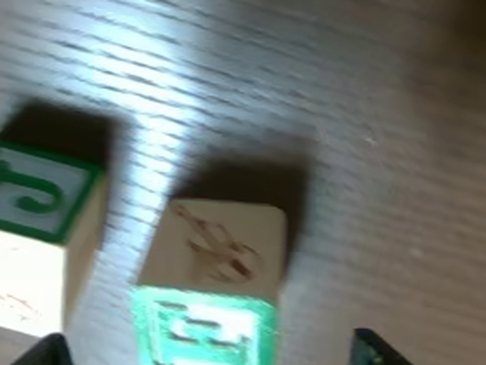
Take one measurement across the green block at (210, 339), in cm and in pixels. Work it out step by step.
True size ~ 2.9 cm
Endpoints: (137, 332), (275, 347)
Size in the image = sqrt((275 - 137)**2 + (347 - 332)**2) = 139 px
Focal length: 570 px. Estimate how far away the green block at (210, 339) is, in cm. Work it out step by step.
Depth = focal length * true size / size in the image = 570 * 2.9 / 139 = 11.9 cm
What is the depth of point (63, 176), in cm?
13.0
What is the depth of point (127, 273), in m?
0.155
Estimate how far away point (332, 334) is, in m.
0.154
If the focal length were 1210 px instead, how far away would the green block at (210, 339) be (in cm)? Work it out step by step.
Depth = focal length * true size / size in the image = 1210 * 2.9 / 139 = 25.2 cm
